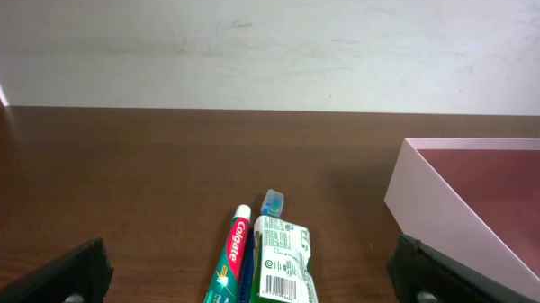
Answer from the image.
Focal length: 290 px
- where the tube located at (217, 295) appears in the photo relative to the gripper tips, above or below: below
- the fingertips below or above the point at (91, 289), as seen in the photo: above
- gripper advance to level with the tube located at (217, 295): 9.4 centimeters
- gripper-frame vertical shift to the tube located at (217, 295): down: 14.6 centimeters
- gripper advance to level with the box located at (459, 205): 12.6 centimeters
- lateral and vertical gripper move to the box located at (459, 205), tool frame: right: 17.3 centimeters, then down: 7.6 centimeters
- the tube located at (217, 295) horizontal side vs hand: left
